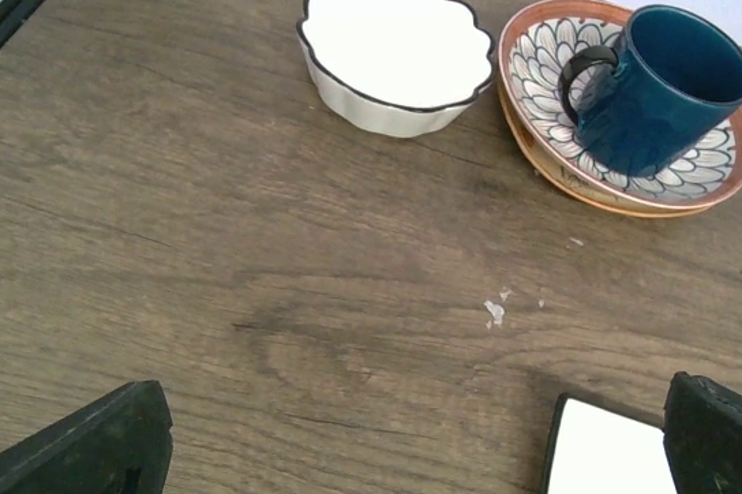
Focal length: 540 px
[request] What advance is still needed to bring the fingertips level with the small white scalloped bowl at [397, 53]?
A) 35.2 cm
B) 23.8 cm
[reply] A)
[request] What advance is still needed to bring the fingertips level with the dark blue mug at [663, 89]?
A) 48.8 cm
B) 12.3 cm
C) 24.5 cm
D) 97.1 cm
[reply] C)
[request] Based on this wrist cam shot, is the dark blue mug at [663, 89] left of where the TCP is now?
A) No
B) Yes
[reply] A)
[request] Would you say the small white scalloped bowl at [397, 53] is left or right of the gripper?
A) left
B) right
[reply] A)
